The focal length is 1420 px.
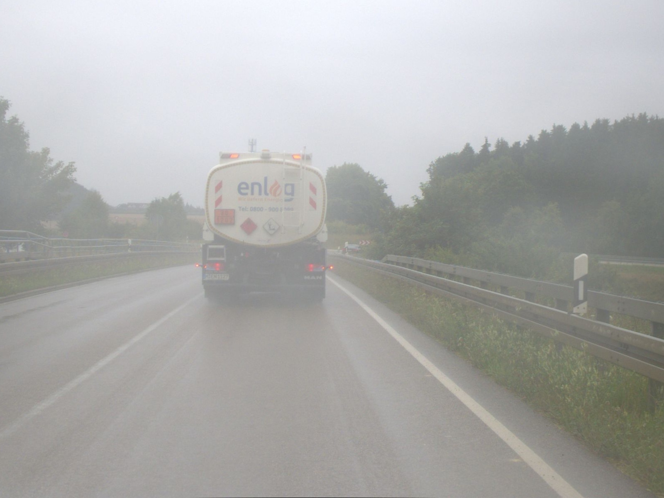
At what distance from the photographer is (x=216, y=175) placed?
89.2 feet

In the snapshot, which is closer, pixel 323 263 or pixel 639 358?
pixel 639 358

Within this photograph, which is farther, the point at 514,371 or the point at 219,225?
the point at 219,225

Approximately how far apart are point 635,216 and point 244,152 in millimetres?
14870

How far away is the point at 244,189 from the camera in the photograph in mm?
27337

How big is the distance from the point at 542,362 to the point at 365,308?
45.1 ft

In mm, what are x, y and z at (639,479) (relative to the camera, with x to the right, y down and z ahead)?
(1845, 1371, 8565)

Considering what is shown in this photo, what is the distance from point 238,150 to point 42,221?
150ft

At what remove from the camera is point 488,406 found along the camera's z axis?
477 inches

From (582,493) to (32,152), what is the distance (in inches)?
2137

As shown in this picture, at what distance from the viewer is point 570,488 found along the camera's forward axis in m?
8.31

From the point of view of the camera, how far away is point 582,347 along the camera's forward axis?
13.0 m

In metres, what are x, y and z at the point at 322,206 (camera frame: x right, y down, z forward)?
(-0.18, -0.81, 27.51)

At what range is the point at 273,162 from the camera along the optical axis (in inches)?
1075

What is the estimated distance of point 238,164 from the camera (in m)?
27.4

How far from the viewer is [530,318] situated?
589 inches

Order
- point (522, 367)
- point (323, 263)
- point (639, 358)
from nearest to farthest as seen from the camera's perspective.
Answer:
1. point (639, 358)
2. point (522, 367)
3. point (323, 263)

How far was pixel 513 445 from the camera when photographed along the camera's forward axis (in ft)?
32.3

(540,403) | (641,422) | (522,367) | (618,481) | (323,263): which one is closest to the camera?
(618,481)

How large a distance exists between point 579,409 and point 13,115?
2069 inches

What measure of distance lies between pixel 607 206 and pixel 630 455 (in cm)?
445

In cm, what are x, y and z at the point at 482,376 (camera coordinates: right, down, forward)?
(154, 130, 1463)

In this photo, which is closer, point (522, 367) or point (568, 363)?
point (568, 363)
